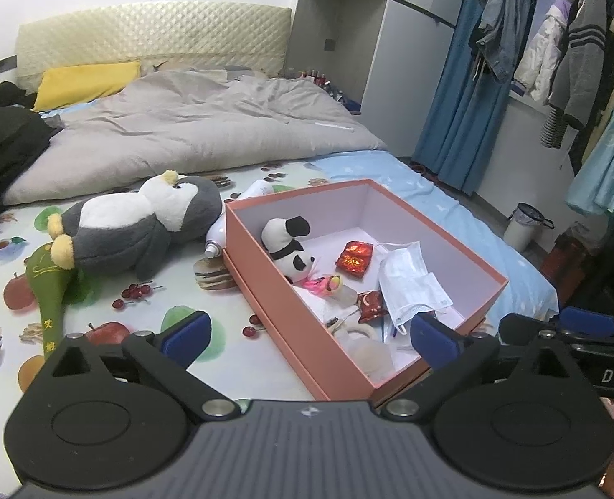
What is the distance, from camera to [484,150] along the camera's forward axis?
205.0 centimetres

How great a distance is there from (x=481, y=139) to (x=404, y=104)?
2.142ft

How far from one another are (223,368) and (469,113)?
2370mm

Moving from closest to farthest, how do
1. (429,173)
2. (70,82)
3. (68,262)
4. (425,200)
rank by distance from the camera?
(68,262)
(425,200)
(70,82)
(429,173)

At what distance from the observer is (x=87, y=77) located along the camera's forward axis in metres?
1.222

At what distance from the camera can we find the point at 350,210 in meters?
0.636

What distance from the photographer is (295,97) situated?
50.84 inches

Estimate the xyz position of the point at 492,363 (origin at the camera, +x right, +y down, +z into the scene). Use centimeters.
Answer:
(5.6, 3.5, 7.8)

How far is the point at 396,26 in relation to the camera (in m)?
1.622

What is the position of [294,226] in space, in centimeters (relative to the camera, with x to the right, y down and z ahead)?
(-2.0, -3.7, 48.9)

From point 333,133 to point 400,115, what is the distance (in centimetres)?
145.9

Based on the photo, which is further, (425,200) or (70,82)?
(70,82)

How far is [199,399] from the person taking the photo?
0.063 m

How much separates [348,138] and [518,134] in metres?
1.708

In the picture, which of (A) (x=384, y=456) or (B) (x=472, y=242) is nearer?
(A) (x=384, y=456)

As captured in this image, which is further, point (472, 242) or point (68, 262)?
point (472, 242)

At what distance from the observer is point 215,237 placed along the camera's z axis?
516 mm

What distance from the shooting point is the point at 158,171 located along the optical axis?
0.666m

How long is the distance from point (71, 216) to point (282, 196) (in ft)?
1.234

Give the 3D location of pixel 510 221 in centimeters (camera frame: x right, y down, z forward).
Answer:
(146.0, -19.4, 190.6)

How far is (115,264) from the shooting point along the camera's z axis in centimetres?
40.7

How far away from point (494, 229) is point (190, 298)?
87.81 inches

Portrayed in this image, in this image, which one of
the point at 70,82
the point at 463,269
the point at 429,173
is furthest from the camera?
the point at 429,173
